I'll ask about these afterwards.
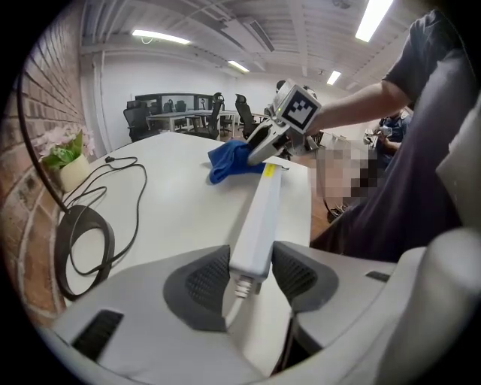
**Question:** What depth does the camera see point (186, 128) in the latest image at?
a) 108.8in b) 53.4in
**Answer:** a

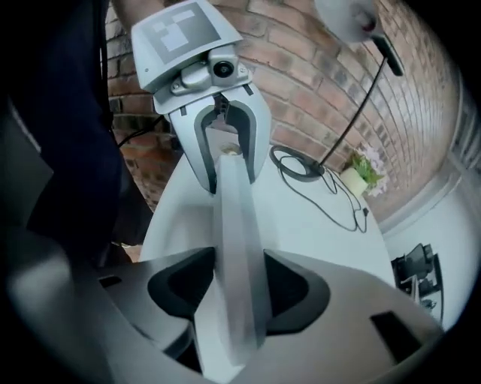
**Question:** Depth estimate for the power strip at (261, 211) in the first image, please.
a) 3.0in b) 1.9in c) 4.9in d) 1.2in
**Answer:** c

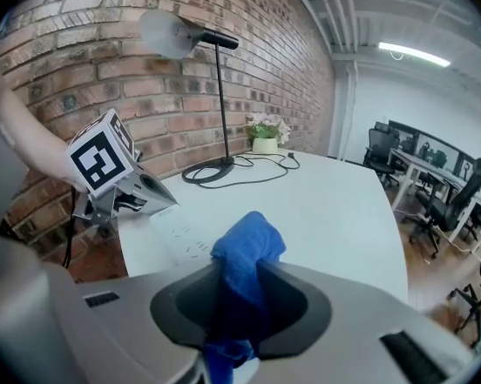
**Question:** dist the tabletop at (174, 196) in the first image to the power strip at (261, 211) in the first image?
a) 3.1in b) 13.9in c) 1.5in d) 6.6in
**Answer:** d

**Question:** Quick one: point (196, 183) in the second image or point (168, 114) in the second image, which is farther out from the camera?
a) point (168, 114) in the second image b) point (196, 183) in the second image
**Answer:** b

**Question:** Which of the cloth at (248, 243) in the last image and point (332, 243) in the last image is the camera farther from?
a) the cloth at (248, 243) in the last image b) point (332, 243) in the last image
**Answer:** b

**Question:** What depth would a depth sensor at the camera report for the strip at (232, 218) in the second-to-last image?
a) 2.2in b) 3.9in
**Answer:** b

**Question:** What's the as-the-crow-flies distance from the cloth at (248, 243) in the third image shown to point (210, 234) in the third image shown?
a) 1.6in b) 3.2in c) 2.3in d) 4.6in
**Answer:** d

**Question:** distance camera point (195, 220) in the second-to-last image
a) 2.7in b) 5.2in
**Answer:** b

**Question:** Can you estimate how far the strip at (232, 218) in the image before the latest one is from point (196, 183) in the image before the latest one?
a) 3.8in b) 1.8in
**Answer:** a

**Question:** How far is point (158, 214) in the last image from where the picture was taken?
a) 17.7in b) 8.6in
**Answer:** b

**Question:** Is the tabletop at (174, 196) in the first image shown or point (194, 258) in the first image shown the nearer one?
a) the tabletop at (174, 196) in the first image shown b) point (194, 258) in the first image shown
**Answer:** b

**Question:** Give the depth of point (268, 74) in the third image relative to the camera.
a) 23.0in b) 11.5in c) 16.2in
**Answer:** a

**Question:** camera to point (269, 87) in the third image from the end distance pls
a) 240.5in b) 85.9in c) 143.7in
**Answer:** c

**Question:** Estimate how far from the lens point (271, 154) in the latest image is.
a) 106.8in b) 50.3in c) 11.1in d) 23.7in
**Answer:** d

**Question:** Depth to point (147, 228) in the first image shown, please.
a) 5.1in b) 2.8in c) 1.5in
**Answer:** a

